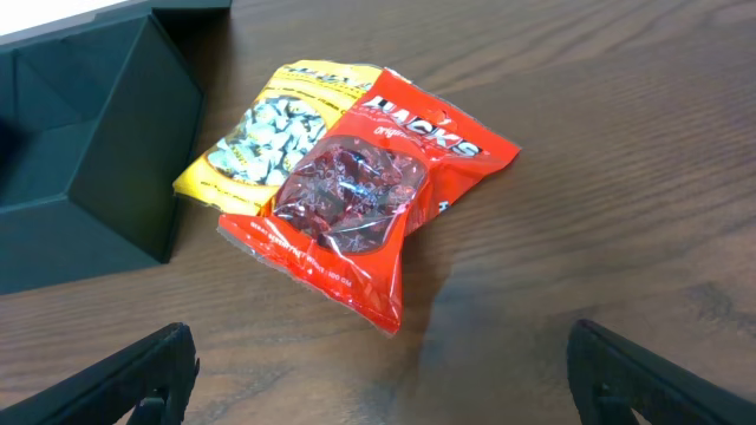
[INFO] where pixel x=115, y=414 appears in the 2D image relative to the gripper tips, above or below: Below.
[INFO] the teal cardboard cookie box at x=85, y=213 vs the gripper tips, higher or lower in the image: Higher.
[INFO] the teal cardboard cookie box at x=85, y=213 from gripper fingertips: 18.8 centimeters.
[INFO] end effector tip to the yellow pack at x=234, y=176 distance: 19.5 centimeters.
